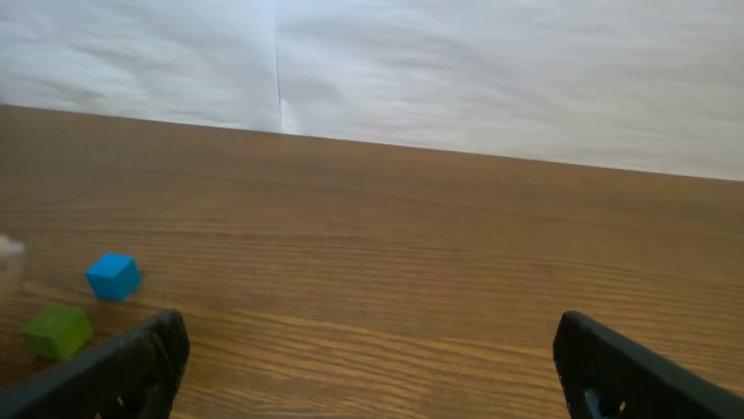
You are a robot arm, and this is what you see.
Would the blue cube at (113, 276) survive a crop that discards everything to the right of the gripper?
Answer: Yes.
Moving the green cube at (57, 332) which way, left or right, would make it less off-centre in the picture?
Answer: Right.
